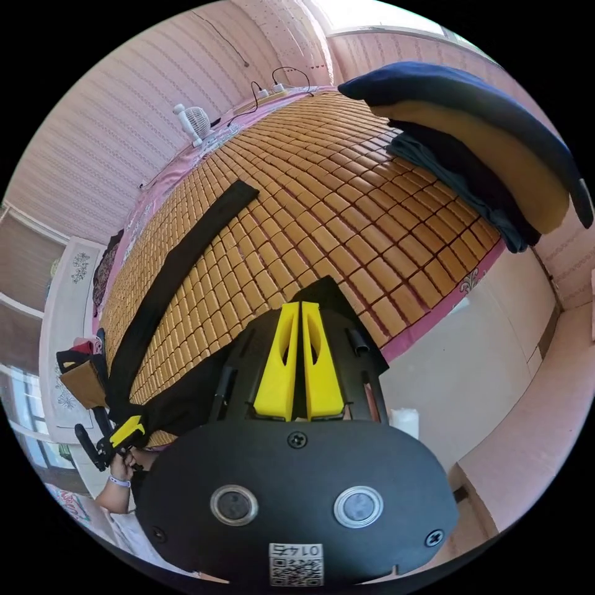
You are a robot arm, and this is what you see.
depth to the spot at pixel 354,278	183 mm.
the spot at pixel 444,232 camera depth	150 mm.
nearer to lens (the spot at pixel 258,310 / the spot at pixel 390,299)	The spot at pixel 390,299.
